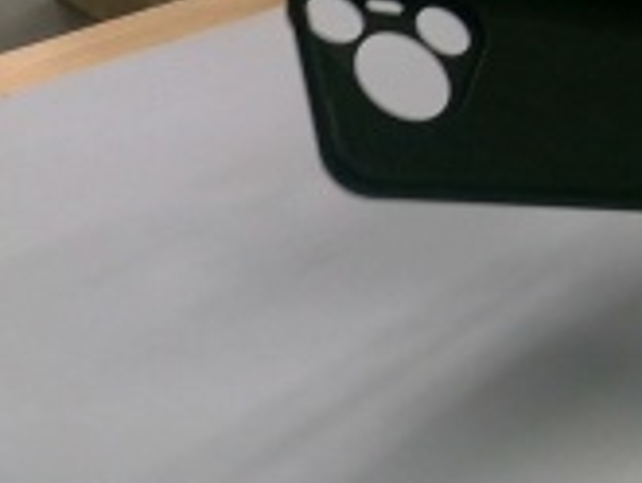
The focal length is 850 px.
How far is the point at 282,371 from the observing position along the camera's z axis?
30.0 cm

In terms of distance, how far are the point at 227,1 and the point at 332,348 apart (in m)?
0.37

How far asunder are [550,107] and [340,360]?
0.375 feet

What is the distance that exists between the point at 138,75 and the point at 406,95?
0.15 metres

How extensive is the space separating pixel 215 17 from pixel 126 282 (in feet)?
1.02

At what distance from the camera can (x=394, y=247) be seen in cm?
36.1

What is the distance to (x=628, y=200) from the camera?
244 millimetres

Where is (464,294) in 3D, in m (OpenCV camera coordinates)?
(0.054, 0.020, 0.340)

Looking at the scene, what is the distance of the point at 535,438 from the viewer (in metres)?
0.28

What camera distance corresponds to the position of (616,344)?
0.32 meters

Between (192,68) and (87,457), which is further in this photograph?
(192,68)

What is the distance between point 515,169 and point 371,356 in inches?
4.05

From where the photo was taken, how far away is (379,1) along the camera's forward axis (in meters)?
0.25

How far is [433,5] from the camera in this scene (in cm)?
25.5

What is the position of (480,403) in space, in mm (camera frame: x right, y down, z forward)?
(52, 54, 296)

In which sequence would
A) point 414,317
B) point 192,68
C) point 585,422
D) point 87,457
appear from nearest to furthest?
point 87,457 < point 585,422 < point 414,317 < point 192,68

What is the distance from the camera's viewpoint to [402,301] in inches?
13.16

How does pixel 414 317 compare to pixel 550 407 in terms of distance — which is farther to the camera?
pixel 414 317

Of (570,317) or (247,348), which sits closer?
(247,348)

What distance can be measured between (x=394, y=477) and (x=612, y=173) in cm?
11.1

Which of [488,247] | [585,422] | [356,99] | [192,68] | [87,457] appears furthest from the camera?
[192,68]

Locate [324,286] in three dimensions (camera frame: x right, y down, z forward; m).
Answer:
(0.000, 0.018, 0.338)

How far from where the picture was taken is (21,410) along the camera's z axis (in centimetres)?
27.6
